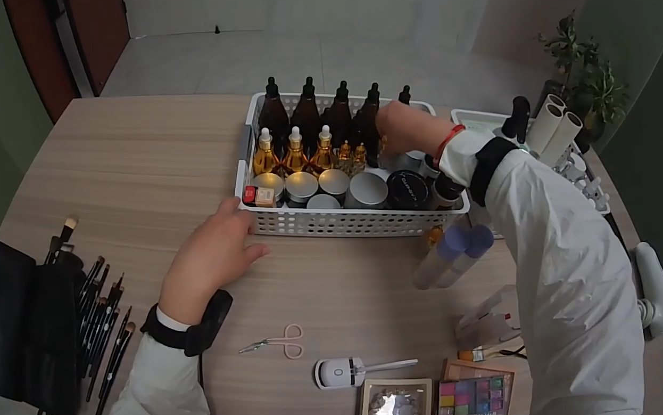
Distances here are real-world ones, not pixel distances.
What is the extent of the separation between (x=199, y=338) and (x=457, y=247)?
298 millimetres

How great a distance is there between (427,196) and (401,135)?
123 mm

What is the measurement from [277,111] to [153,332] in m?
0.400

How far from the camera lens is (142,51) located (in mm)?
1913

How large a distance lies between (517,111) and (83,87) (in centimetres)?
223.7

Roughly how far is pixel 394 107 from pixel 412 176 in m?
0.118

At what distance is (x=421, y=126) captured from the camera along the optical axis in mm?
359

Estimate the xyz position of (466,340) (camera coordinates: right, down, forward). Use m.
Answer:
(0.187, 0.188, 0.404)

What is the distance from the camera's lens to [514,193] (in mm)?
259

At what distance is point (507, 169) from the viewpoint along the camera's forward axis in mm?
270

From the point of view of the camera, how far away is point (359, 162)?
52.4 cm

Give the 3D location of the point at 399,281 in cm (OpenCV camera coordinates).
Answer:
(9.9, 10.8, 46.2)

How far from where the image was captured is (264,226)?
1.514 ft

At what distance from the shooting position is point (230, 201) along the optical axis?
0.371 m

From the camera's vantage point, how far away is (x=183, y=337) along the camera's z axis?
260 mm

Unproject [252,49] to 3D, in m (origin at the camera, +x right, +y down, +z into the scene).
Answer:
(-0.576, -1.149, 2.147)

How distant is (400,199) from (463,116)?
0.831 feet

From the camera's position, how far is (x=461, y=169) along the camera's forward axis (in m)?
0.312
